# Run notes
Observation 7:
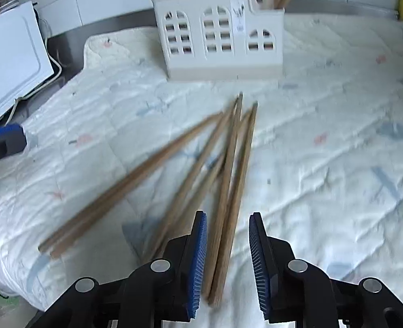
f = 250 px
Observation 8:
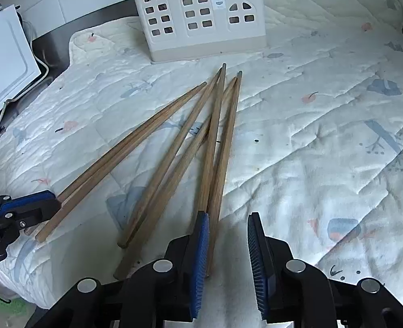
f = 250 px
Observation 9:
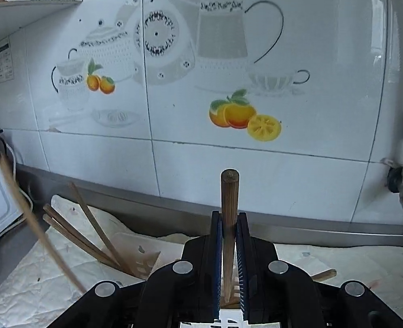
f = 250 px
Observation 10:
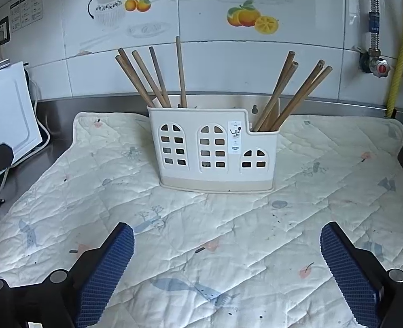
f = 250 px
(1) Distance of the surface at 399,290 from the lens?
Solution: roughly 0.053 m
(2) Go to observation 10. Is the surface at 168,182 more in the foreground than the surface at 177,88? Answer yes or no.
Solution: yes
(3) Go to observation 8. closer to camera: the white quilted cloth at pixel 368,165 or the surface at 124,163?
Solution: the white quilted cloth at pixel 368,165
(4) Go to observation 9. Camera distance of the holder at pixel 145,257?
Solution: roughly 0.320 m
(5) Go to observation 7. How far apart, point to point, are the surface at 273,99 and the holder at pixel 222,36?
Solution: roughly 0.121 m
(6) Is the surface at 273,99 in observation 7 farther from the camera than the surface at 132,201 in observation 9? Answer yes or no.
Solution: no
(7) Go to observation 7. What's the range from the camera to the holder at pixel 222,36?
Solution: roughly 0.324 m
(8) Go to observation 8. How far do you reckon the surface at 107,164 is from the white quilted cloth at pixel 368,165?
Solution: roughly 0.217 m
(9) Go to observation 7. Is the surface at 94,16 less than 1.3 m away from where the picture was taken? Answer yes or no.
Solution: yes
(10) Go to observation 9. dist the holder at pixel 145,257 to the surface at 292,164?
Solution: roughly 0.241 m
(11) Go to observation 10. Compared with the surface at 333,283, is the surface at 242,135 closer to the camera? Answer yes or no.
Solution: no
